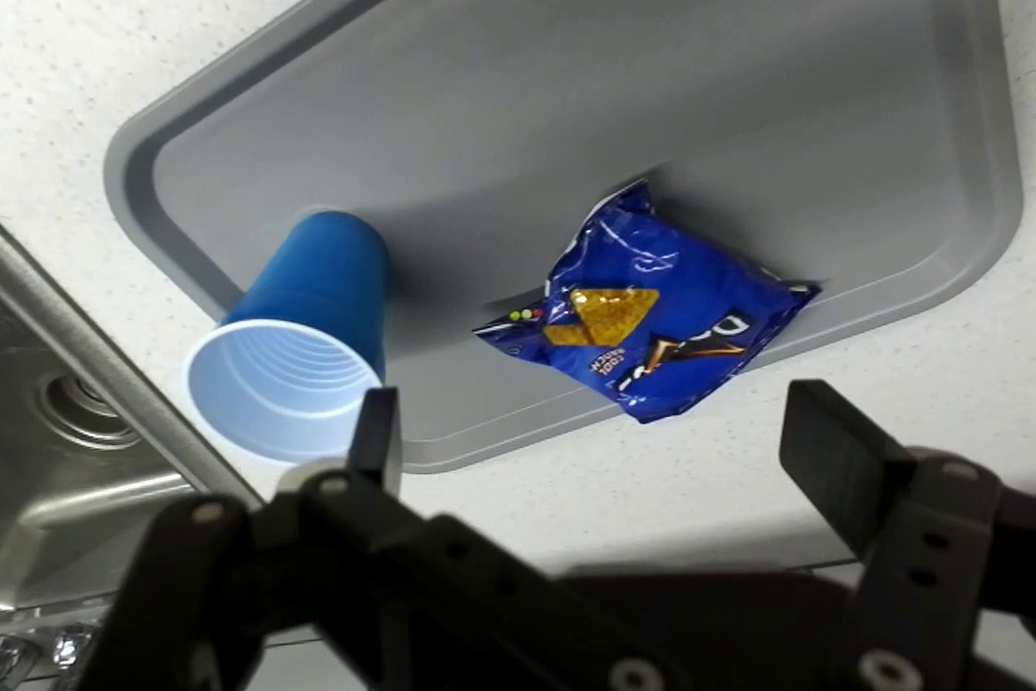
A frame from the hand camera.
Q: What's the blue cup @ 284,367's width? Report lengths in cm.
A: Probably around 7 cm.
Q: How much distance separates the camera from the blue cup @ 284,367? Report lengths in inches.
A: 13 in from the camera.
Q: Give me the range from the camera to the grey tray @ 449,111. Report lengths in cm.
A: The depth is 34 cm.
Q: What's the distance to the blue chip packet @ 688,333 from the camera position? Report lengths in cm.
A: The camera is 37 cm from the blue chip packet @ 688,333.
